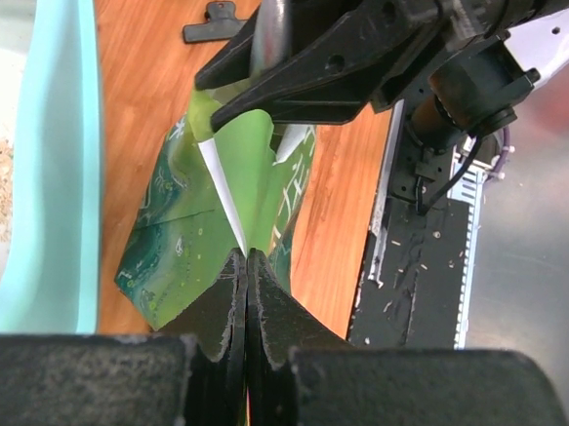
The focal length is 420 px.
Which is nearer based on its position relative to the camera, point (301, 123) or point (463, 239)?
point (301, 123)

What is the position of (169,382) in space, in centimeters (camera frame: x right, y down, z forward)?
(-0.9, 1.3, 3.1)

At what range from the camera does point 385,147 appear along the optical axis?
52.5cm

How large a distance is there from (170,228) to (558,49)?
0.368 m

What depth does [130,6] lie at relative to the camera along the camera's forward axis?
1.613 ft

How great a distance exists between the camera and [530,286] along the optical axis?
0.515 meters

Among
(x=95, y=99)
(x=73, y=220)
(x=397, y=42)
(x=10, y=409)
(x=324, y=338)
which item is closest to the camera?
(x=10, y=409)

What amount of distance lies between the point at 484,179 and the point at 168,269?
0.437 m

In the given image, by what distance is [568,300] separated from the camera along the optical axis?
20.57 inches

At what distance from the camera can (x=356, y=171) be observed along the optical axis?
1.660 feet

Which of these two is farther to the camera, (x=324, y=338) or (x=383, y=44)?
(x=383, y=44)

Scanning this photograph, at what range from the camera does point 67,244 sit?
28.8 centimetres

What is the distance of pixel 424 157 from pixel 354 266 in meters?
0.162

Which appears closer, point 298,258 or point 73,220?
point 73,220

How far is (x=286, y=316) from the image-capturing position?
89mm

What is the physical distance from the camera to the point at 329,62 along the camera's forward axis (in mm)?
182

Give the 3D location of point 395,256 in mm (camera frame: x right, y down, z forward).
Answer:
(123, 49, 484)

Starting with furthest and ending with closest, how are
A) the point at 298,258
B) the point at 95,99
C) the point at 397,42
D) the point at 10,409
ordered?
the point at 298,258 > the point at 95,99 > the point at 397,42 > the point at 10,409

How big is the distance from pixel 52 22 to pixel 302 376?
0.379m

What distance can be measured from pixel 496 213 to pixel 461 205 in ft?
0.157

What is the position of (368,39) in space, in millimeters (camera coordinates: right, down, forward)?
(32, -68, 166)

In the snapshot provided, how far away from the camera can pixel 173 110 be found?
1.536 ft

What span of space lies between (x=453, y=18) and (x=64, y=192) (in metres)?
0.263
